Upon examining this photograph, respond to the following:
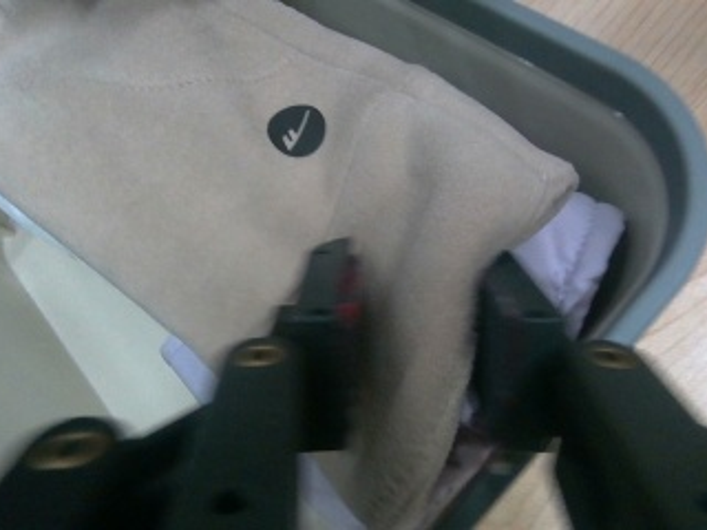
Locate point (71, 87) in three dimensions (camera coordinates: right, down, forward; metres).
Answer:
(-0.069, -0.044, 0.118)

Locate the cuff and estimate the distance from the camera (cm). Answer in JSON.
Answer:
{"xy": [414, 365], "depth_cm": 9.1}

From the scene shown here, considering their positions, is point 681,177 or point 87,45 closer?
point 681,177

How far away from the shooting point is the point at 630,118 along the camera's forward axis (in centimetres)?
10.2

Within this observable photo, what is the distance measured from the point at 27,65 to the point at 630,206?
151mm

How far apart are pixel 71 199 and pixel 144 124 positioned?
0.03 meters

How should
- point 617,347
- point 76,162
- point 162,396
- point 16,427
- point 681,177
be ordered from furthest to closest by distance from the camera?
point 162,396
point 16,427
point 76,162
point 681,177
point 617,347

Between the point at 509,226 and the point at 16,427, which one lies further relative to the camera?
the point at 16,427

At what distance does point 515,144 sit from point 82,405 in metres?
0.20

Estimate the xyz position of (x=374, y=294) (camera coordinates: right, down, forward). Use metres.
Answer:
(0.004, 0.006, 0.101)

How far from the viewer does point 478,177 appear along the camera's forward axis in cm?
9.2

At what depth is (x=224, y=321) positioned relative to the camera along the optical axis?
10.6cm

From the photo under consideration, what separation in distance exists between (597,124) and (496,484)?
0.08m

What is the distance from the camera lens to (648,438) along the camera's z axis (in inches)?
2.06

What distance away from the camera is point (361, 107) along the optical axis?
11.0cm

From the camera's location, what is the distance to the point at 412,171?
100 mm

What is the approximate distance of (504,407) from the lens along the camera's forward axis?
7.8cm

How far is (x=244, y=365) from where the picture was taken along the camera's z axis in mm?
68
